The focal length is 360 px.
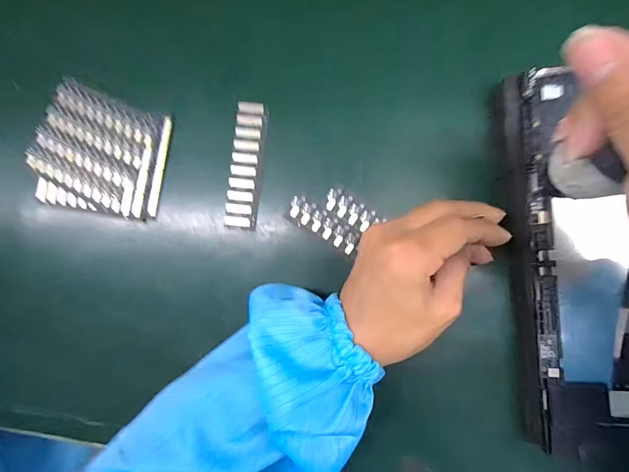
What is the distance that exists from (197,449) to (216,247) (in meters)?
0.141

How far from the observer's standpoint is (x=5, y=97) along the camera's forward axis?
0.350 m

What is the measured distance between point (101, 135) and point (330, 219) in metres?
0.212

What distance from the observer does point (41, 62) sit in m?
0.337

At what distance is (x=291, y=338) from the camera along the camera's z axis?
21.3 centimetres

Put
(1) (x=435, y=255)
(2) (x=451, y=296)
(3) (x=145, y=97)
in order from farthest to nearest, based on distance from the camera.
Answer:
(3) (x=145, y=97)
(2) (x=451, y=296)
(1) (x=435, y=255)

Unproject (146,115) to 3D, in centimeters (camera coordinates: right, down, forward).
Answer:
(-14.2, -10.2, 30.3)

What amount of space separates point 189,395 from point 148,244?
0.129 m

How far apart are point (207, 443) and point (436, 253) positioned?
172mm

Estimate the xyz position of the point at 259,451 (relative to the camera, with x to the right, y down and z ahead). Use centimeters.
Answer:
(-3.3, 12.7, 21.2)

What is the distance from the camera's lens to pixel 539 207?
0.230 meters

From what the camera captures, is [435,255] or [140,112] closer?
[435,255]

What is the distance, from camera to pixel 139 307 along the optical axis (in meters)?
0.306

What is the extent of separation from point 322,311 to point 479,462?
18.3cm

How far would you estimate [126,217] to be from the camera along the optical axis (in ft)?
0.982

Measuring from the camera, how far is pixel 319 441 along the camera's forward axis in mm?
225

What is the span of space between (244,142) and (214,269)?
10.6cm

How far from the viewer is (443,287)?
0.212 metres

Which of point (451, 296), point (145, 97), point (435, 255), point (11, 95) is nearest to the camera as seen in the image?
point (435, 255)

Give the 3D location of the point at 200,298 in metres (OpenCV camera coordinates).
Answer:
(-0.093, 0.051, 0.295)

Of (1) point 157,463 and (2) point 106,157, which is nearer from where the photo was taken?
(1) point 157,463

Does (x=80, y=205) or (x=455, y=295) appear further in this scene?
(x=80, y=205)

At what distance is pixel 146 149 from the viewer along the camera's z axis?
302 millimetres
